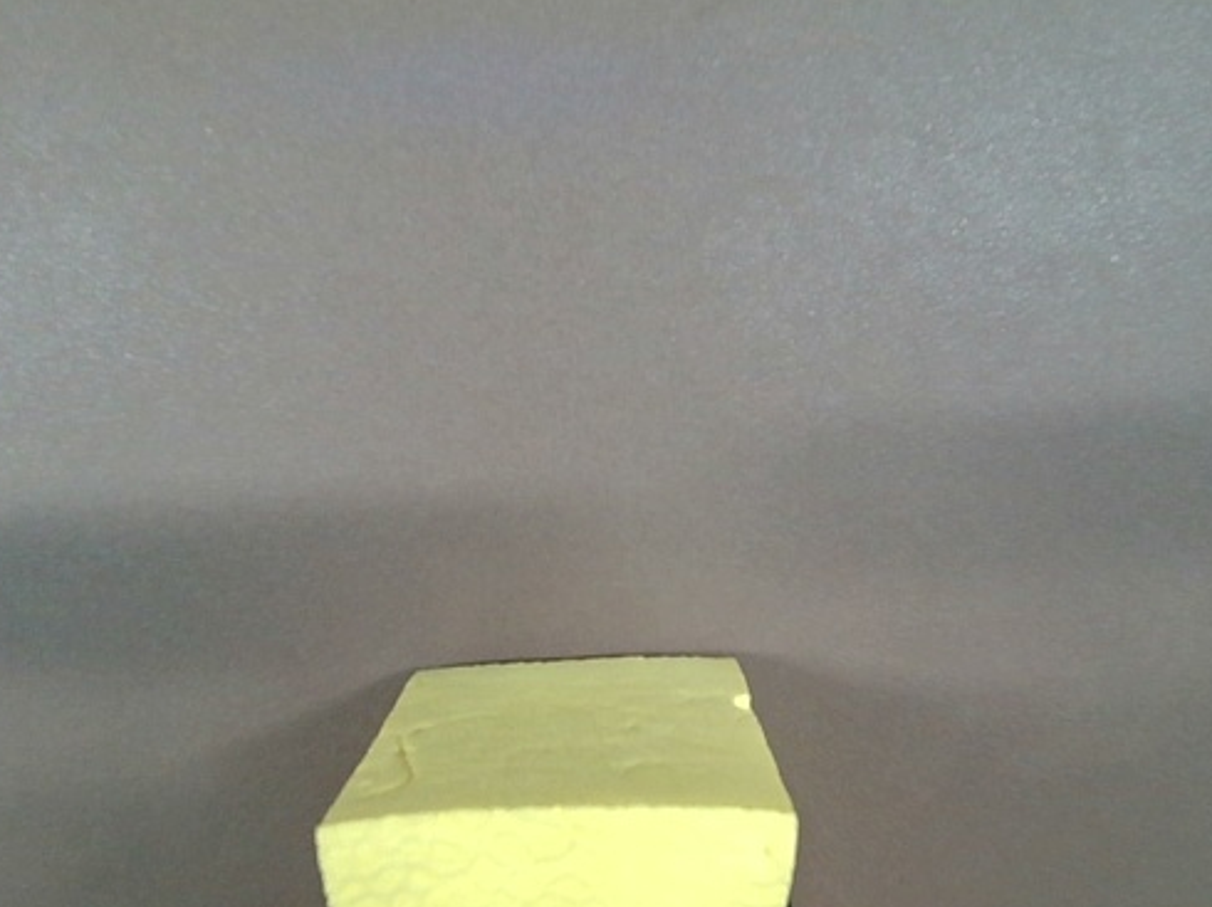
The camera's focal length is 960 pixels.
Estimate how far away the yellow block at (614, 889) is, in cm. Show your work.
Real size ≈ 5.6 cm
Edges: (327, 889), (787, 889)
Apparent size = 787 - 327 = 460 px
Depth = focal length · real size / apparent size = 960 · 5.6 / 460 = 11.7 cm
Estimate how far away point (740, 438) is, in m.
0.175
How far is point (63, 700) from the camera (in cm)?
17.9
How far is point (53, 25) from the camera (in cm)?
16.0
